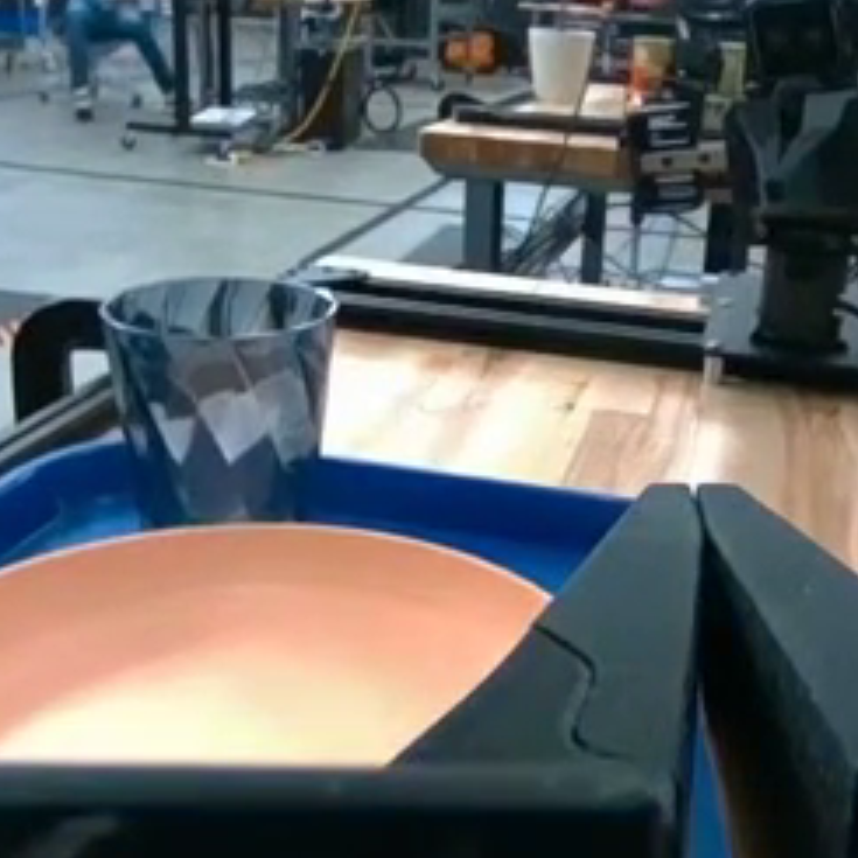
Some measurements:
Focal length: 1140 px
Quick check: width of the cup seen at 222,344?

8 cm

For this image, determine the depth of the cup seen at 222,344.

42 cm

